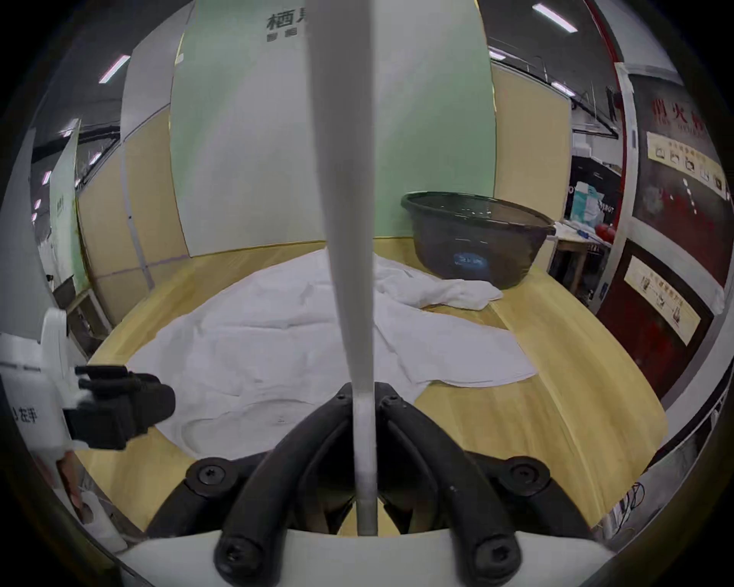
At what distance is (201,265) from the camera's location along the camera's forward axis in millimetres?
600

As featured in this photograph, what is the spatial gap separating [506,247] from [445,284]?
138 millimetres

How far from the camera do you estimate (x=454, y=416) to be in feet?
0.648

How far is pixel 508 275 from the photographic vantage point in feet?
1.246

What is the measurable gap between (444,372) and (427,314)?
0.096 meters

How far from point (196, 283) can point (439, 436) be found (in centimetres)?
66.6

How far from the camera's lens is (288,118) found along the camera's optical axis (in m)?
0.475

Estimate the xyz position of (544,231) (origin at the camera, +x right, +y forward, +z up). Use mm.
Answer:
(324, 298, 115)

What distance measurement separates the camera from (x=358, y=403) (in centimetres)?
8.6

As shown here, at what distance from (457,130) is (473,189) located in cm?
19.5

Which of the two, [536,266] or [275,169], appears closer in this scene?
[536,266]

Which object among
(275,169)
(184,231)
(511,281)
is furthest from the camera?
(184,231)

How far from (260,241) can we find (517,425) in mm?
796

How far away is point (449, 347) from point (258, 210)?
67.2 centimetres

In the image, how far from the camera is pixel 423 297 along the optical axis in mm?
326

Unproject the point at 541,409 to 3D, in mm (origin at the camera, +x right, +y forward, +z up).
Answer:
(209, 179, -138)

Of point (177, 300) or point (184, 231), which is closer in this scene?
point (177, 300)

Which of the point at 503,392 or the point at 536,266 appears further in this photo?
the point at 536,266

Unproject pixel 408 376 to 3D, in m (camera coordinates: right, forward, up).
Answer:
(0.048, 0.237, -0.096)

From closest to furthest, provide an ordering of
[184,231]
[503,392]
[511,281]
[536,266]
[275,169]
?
[503,392] < [511,281] < [536,266] < [275,169] < [184,231]

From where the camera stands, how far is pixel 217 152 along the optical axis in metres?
0.501

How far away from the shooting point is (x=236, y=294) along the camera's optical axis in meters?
0.406

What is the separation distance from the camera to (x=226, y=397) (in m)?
0.212
